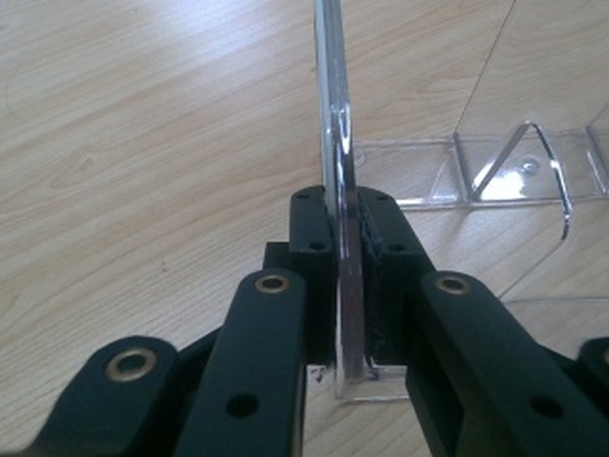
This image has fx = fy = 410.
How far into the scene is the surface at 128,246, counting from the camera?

~22.5 cm

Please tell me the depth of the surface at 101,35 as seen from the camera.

~30.5 cm

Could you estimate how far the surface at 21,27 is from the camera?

~31.4 cm

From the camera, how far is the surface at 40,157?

~25.7 cm

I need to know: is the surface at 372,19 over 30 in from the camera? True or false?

false

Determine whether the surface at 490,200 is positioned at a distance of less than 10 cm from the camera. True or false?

false

